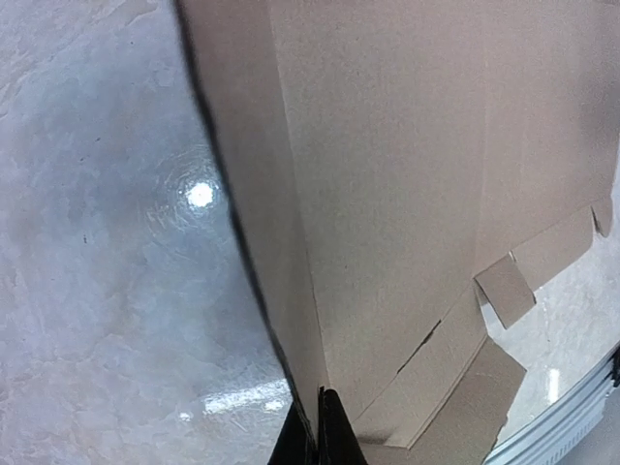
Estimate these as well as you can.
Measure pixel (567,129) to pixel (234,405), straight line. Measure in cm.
40.0 centimeters

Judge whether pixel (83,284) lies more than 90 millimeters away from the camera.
yes

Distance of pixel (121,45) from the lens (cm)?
21.2 centimeters

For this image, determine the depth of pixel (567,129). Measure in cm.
27.1 centimeters

